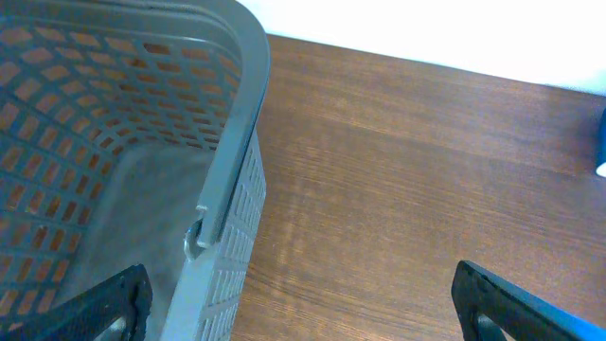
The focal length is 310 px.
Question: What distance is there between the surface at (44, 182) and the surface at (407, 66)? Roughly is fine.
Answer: Approximately 541 mm

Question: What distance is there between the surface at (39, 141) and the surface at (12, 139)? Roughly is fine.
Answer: Approximately 29 mm

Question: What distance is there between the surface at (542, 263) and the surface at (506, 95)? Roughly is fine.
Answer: Approximately 263 mm

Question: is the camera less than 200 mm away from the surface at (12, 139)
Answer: No

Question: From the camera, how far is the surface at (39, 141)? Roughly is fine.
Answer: Approximately 331 mm

